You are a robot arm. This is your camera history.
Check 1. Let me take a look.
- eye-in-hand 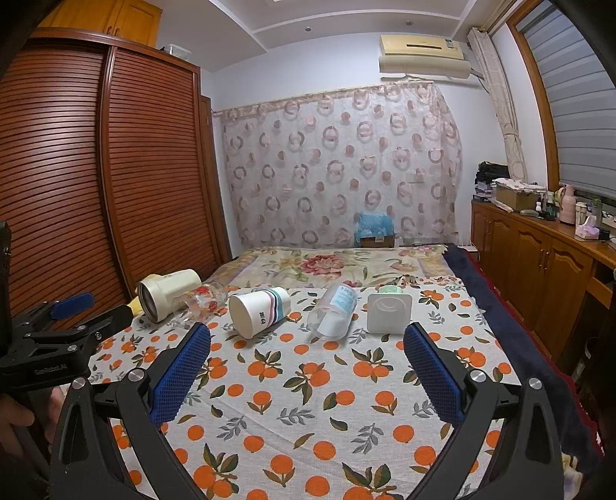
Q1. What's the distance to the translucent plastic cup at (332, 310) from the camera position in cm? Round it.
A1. About 31 cm from the camera.

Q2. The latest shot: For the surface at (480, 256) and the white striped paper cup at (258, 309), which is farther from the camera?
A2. Probably the surface at (480, 256).

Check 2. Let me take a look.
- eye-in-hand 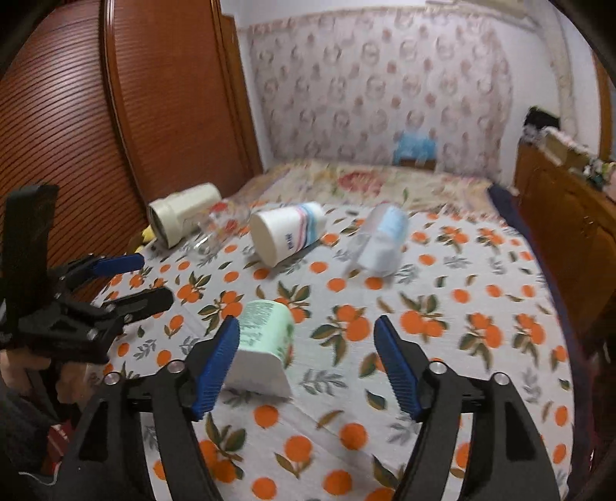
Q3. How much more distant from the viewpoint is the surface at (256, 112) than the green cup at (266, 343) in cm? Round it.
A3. By about 184 cm.

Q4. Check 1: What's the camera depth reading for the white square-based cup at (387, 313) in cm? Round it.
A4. Approximately 31 cm.

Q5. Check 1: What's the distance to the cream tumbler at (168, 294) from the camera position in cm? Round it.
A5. It's about 41 cm away.

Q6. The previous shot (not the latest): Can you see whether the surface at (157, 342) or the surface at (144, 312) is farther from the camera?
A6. The more distant is the surface at (144, 312).

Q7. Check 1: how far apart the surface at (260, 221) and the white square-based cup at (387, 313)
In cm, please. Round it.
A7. Around 222 cm, point to point.

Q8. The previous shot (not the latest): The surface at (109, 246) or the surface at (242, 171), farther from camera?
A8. The surface at (242, 171) is deeper.

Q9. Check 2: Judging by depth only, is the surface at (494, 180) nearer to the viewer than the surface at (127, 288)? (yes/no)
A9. No.

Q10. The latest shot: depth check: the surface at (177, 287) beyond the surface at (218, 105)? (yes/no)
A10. No.

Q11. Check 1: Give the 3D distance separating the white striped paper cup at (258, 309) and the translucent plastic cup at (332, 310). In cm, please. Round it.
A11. Straight line: 11 cm.

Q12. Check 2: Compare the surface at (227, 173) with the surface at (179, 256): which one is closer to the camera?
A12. It's the surface at (179, 256).

